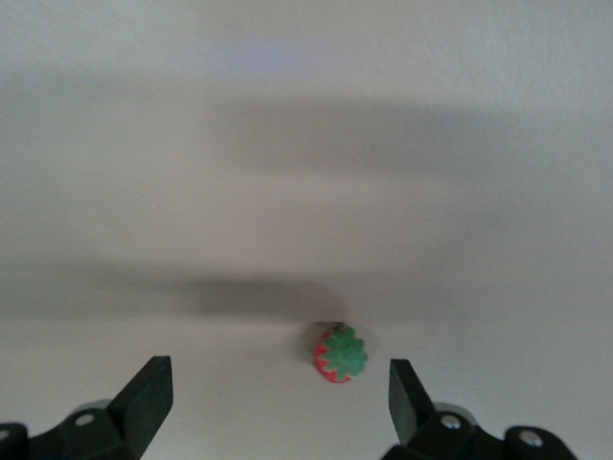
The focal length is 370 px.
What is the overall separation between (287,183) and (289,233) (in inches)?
1.08

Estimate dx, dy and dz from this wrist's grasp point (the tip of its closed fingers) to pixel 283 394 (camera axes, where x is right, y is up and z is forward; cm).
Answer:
(-0.6, -4.7, 7.9)

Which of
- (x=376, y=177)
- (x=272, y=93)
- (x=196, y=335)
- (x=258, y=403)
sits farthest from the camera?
(x=258, y=403)

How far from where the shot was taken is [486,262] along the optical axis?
21.9cm

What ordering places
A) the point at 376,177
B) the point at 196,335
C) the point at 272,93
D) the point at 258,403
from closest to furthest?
1. the point at 272,93
2. the point at 376,177
3. the point at 196,335
4. the point at 258,403

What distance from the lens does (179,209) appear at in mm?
187

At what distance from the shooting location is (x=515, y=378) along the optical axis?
0.260 m

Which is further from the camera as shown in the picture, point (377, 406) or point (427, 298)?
point (377, 406)

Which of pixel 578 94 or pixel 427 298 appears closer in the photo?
pixel 578 94

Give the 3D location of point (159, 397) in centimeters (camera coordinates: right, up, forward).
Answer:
(-5.6, -6.2, 13.7)

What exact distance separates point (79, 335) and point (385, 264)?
0.179 metres

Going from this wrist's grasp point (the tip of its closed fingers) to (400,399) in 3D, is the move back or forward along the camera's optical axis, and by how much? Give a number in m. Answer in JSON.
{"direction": "back", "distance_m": 0.036}

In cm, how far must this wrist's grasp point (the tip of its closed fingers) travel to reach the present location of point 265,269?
5.9

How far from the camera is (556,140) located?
0.636 feet

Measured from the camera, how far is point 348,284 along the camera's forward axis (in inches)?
8.48

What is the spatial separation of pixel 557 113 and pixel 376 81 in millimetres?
97

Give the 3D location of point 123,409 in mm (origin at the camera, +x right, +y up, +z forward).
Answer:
(-57, -55, 113)

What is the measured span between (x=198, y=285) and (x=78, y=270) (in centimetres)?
6.2

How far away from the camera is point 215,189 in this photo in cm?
18.5

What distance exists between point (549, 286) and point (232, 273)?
7.71 inches

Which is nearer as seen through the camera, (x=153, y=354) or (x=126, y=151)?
(x=126, y=151)

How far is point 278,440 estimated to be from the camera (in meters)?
0.259

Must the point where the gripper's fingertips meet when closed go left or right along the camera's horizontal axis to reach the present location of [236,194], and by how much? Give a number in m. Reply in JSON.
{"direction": "left", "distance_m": 0.026}

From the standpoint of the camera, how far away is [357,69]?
170 mm

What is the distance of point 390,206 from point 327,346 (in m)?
0.087

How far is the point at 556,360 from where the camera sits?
25.8 cm

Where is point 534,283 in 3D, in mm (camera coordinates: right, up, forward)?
(141, -32, 229)
